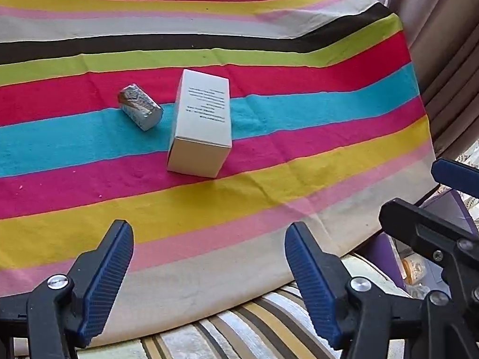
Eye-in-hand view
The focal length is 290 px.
[request] Which should you avoid if you want the larger object, the foil-wrapped roll or the white box located at (201, 128)?
a. the white box
b. the foil-wrapped roll
[reply] b.
[request] When sorting by increasing size, is it an error if the white box located at (201, 128) comes earlier than the foil-wrapped roll?
a. yes
b. no
[reply] a.
